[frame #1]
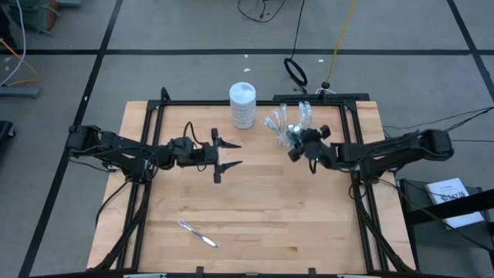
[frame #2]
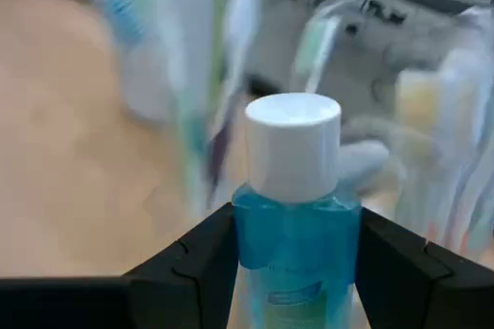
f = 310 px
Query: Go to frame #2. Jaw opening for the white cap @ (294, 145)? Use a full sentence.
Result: A grasp on the white cap @ (294, 145) requires a jaw opening of about 0.9 inches.
